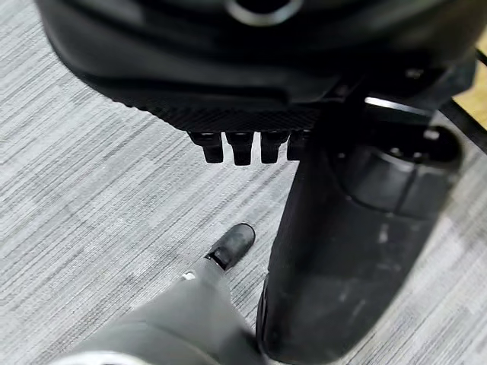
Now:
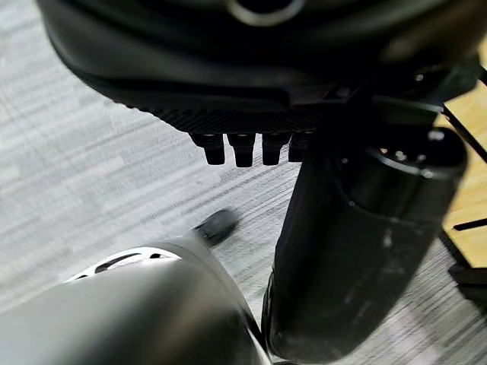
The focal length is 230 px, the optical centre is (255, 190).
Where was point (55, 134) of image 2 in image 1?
[56, 147]
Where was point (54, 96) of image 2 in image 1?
[35, 100]
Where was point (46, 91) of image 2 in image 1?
[23, 96]
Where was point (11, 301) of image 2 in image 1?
[78, 339]
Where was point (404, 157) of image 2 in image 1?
on the gripper
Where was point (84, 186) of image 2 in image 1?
[116, 199]
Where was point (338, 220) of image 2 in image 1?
on the gripper
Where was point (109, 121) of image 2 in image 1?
[115, 118]
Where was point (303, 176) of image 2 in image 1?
on the gripper
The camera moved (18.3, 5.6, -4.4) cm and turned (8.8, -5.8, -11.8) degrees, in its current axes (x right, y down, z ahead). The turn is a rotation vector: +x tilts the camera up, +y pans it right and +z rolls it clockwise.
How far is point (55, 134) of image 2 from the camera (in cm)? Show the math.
Same point in image 1: (56, 147)
Lens distortion: small
With the camera's turn undone = (56, 147) rotated by (-8.8, 5.8, 11.8) degrees = (106, 151)
Shift in x = 106 − 55 = 51 px
Pixels from centre = 106 − 255 = -149 px
Depth = (focal length × move right − pixels from centre × move ahead) / shift = (230 × 18.3 − (-149) × (-4.4)) / 51 = (4209 − 655.6) / 51 = 3553.4 / 51 = 69.7 cm
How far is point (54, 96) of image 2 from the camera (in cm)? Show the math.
Same point in image 1: (35, 100)
Lens distortion: small
With the camera's turn undone = (35, 100) rotated by (-8.8, 5.8, 11.8) degrees = (102, 109)
Shift in x = 102 − 54 = 48 px
Pixels from centre = 102 − 255 = -153 px
Depth = (focal length × move right − pixels from centre × move ahead) / shift = (230 × 18.3 − (-153) × (-4.4)) / 48 = (4209 − 673.2) / 48 = 3535.8 / 48 = 73.7 cm
